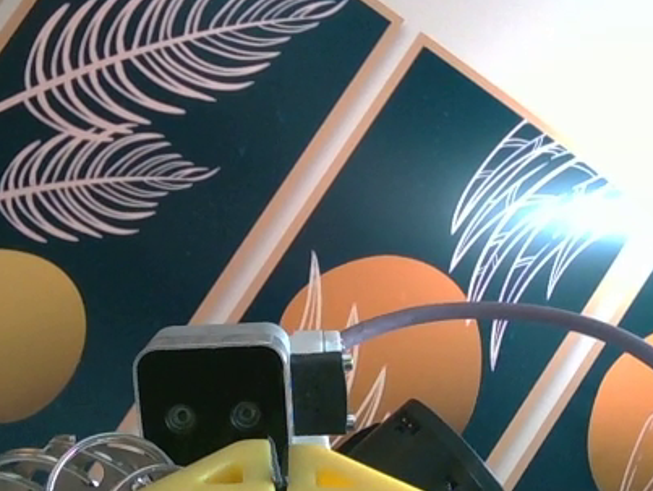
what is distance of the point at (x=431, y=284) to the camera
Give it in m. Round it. ~0.69 metres
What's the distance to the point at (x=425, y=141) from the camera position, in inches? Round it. ~27 inches
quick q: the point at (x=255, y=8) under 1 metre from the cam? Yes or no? Yes
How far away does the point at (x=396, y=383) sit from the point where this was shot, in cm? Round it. ~69 centimetres
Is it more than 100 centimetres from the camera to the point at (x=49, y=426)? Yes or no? No
